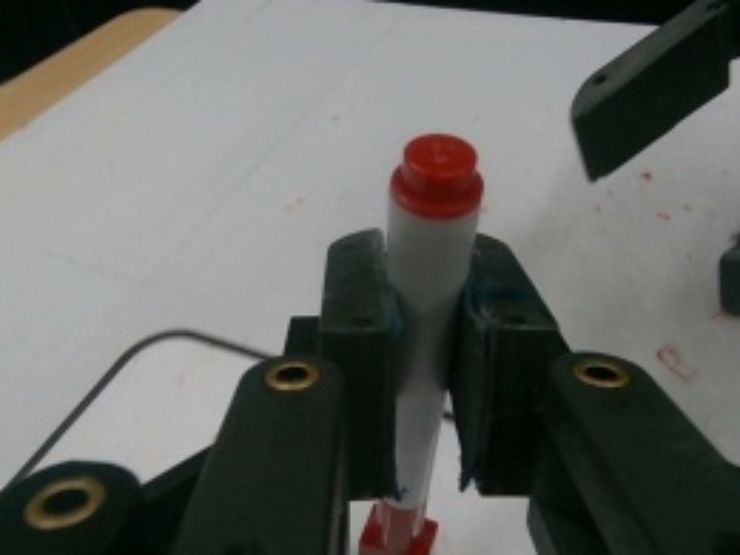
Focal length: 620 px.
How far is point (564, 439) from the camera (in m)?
0.072
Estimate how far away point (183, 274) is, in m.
0.244
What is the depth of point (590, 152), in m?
0.138
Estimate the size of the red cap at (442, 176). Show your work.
Real size: about 1.2 cm
Endpoints: (394, 176), (479, 176)
Size in the image = 479 - 394 = 85 px
